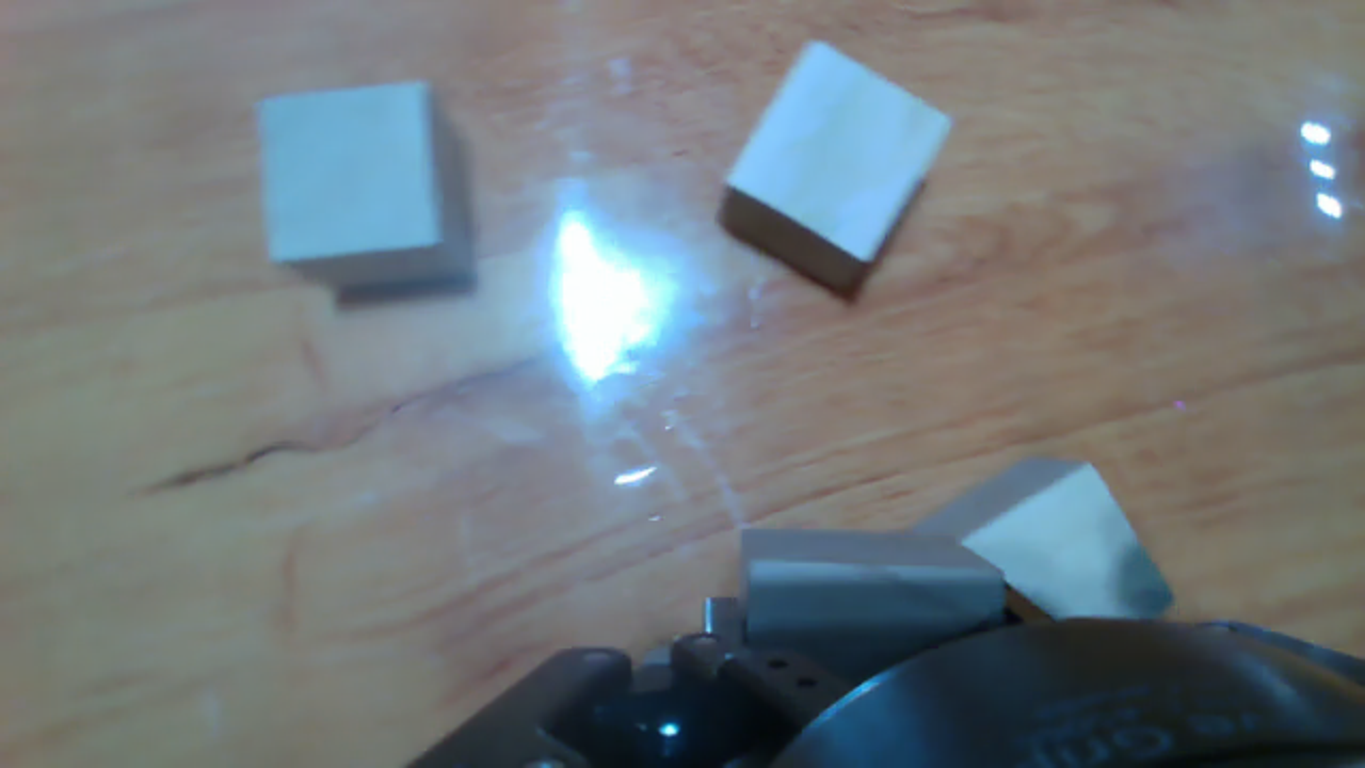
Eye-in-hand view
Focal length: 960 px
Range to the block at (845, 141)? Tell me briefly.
Looks like 0.286 meters.
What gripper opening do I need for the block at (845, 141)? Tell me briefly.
About 0.049 meters.
